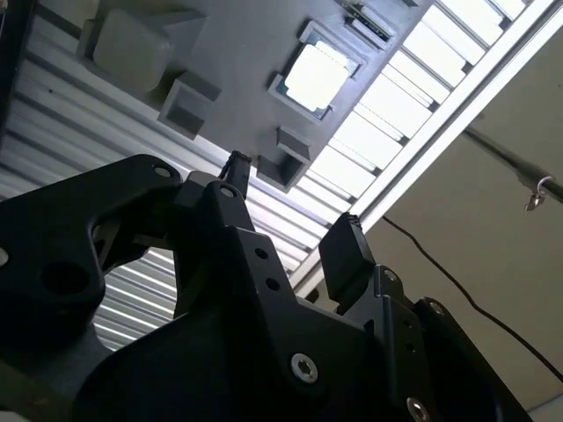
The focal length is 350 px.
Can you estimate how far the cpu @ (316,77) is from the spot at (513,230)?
About 145.1 centimeters
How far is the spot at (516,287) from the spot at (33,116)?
About 184.6 centimeters
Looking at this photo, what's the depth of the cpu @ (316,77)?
About 28.3 centimeters
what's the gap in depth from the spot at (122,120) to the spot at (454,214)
About 103.6 centimeters
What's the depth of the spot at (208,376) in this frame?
About 6.2 centimeters
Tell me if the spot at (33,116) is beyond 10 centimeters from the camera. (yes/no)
Yes
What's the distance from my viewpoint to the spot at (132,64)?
About 16.2 centimeters
